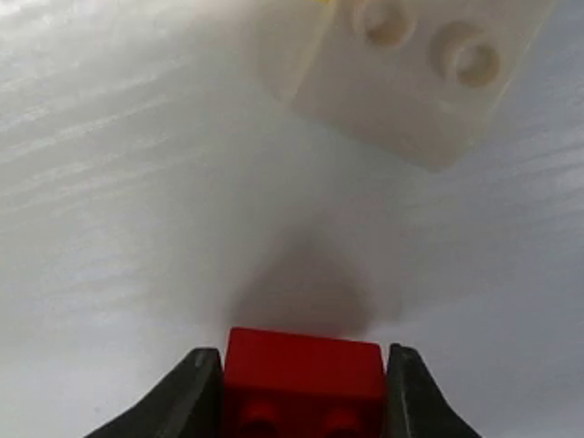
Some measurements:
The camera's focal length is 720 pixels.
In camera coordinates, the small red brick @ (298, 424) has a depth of 5.1 in.
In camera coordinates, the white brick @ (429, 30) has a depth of 4.5 in.
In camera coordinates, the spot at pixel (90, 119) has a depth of 5.6 in.
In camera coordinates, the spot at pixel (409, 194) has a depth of 5.8 in.
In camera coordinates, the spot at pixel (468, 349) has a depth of 6.4 in.
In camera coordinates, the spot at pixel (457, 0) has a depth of 4.4 in.
